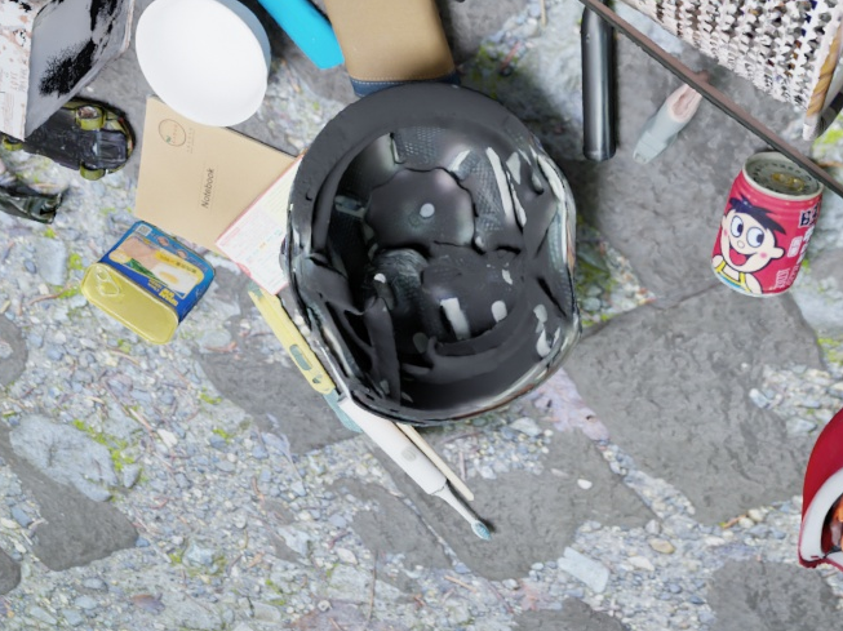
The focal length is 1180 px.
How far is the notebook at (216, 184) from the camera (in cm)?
110.7
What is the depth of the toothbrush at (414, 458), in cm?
121.5
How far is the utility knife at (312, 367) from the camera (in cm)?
119.3
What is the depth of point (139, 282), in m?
1.125
